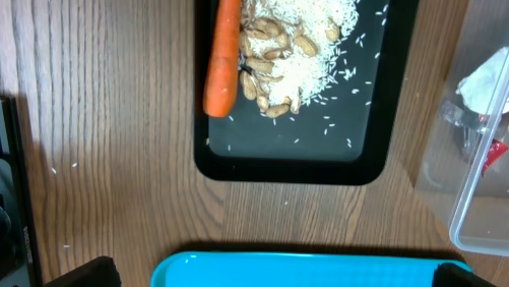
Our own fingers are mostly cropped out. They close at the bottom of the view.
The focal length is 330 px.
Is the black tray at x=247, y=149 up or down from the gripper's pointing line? Down
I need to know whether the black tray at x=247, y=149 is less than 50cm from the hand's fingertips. Yes
